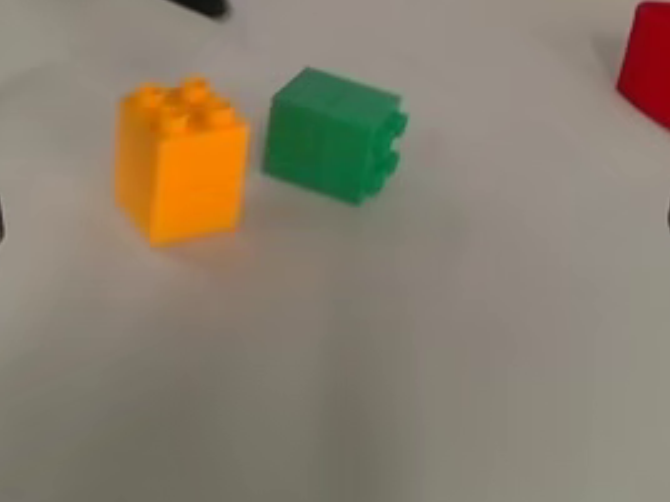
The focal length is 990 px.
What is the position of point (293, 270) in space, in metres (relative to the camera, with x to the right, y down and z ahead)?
(-0.013, 0.005, 0.302)

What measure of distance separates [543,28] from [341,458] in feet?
1.100

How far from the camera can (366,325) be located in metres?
0.286

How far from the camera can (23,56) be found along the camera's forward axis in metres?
0.386

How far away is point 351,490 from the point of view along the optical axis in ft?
0.771

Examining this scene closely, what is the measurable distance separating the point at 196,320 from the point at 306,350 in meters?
0.031

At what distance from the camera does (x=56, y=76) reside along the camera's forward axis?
1.236 ft

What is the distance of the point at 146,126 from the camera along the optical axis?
0.292 metres

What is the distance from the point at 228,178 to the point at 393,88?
135mm

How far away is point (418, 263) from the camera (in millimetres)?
317

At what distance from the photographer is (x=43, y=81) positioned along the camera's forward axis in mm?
373

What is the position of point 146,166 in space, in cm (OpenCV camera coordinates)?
(-5.7, -2.6, 29.6)

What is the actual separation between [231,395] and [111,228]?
0.079m

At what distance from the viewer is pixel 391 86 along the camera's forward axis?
422 mm

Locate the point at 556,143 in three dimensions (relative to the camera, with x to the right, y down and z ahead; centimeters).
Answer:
(8.9, -4.4, 40.2)

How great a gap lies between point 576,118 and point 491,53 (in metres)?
0.066

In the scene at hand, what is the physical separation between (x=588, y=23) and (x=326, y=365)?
336mm

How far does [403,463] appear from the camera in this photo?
24.4 centimetres
